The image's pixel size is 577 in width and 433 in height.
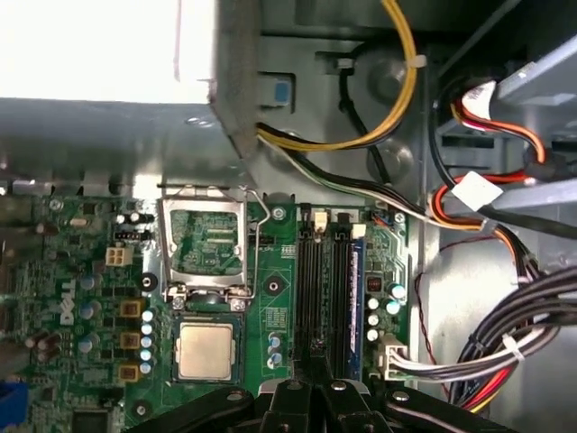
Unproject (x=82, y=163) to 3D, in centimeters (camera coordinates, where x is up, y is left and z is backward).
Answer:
(2.5, 8.8, -15.2)

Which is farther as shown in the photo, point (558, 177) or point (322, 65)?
point (322, 65)

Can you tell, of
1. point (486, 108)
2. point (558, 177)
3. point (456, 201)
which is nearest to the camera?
point (558, 177)

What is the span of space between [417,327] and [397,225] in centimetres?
6.5

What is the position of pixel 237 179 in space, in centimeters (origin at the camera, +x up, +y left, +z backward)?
(2.1, 2.5, -18.3)

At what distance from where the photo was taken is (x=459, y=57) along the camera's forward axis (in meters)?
0.20

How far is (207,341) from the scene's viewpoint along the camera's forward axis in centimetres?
20.6

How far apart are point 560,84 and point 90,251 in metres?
0.25

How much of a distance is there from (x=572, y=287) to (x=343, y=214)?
0.349 feet

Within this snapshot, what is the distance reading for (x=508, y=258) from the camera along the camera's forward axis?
0.23 metres

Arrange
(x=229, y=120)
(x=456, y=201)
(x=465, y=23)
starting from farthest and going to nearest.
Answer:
(x=465, y=23) > (x=456, y=201) > (x=229, y=120)

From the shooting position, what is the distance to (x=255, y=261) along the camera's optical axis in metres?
0.21

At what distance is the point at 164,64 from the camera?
0.240 feet

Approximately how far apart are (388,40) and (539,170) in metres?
0.14

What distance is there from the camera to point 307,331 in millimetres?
210

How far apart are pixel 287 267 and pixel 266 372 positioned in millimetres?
64

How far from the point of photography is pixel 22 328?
0.21 m

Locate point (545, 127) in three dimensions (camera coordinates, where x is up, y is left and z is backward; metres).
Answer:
(0.051, -0.141, -0.193)

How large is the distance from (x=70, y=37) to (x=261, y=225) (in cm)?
14.9

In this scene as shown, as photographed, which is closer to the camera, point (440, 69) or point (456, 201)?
point (456, 201)

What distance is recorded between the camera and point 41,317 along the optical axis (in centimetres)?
21.0

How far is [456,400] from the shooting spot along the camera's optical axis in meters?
0.17

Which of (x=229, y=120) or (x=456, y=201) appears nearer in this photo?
(x=229, y=120)
